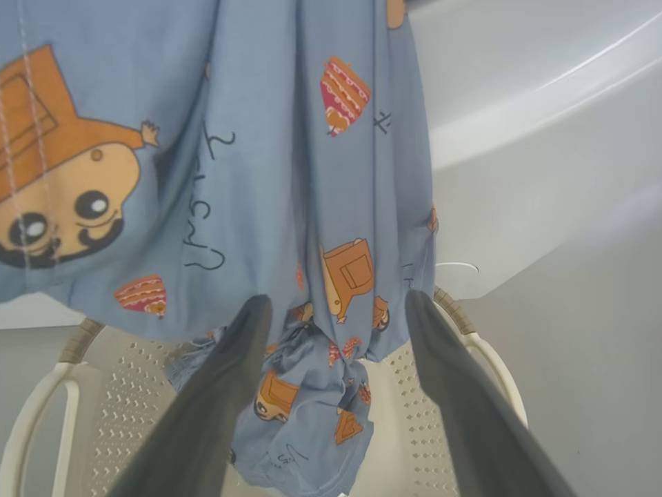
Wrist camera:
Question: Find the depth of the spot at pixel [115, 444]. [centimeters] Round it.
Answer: around 25 centimeters

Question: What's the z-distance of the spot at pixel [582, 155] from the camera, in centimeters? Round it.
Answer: around 19 centimeters

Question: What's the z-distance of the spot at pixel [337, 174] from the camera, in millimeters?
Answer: around 140 millimeters

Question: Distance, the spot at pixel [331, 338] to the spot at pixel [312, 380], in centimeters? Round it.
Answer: around 3 centimeters

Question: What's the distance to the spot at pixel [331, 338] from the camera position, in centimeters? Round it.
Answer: around 21 centimeters

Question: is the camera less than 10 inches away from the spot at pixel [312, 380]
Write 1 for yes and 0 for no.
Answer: 1

